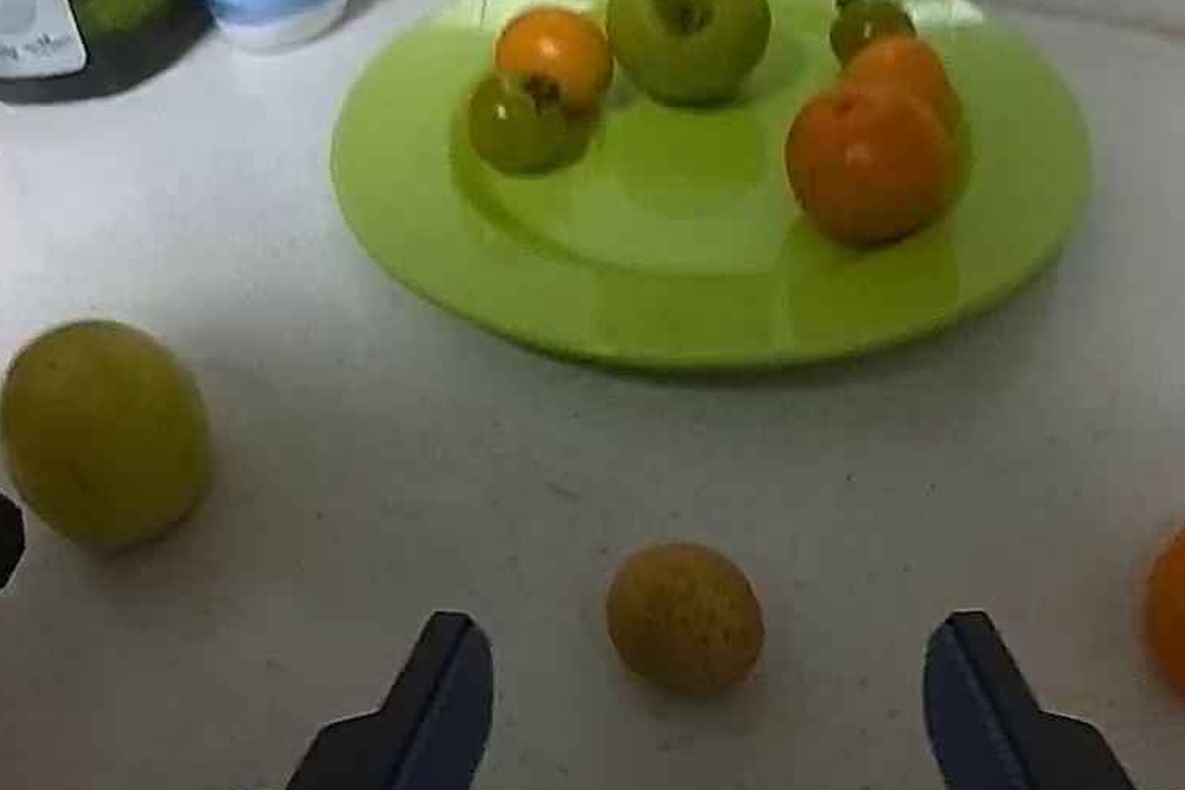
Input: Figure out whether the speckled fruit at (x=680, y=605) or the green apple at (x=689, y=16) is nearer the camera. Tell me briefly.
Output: The speckled fruit is the nearer one.
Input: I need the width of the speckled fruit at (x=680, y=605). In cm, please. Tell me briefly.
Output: That'd be about 2.9cm.
